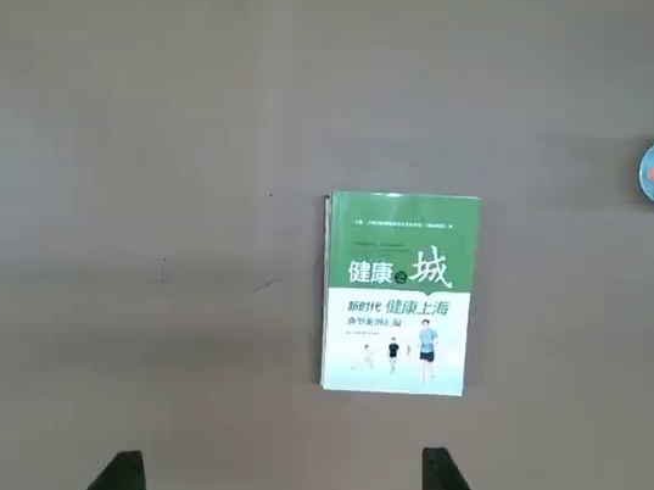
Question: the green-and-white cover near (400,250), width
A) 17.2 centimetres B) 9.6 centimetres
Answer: A

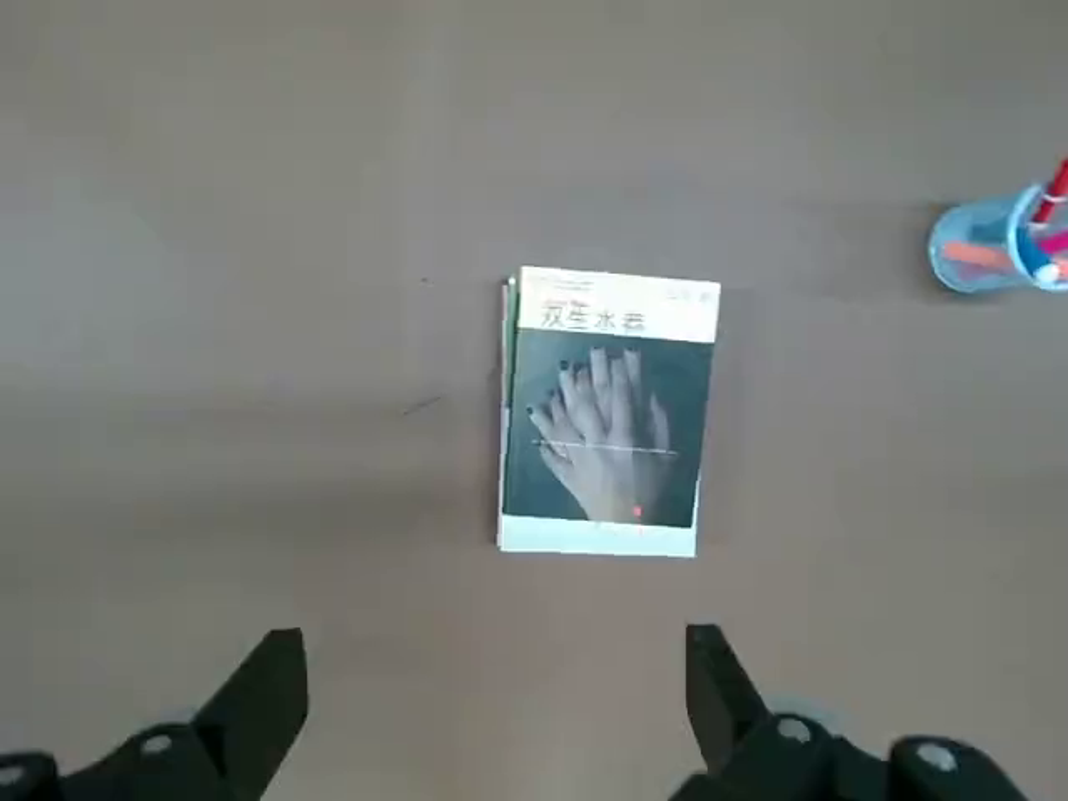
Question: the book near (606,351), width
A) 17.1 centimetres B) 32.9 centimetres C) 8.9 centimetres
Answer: A

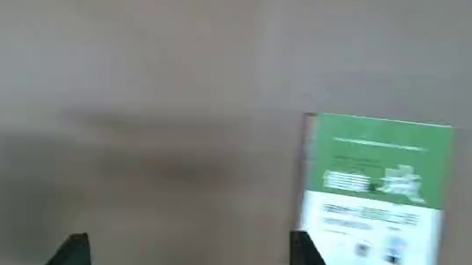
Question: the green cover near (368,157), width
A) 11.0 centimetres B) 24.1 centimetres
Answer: A

